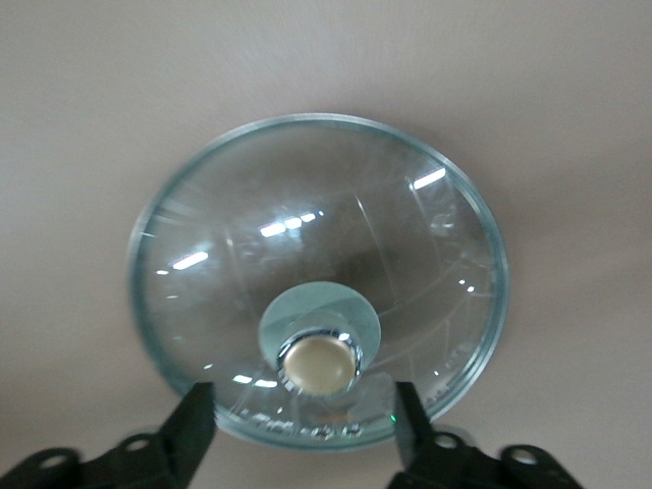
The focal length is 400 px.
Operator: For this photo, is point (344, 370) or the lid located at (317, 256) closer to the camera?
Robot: point (344, 370)
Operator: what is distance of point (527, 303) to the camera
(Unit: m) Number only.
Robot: 0.270
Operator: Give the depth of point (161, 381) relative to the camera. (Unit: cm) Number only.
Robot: 29.0
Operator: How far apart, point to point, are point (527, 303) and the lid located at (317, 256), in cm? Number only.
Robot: 14.8
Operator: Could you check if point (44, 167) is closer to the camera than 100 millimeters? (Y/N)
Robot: N.
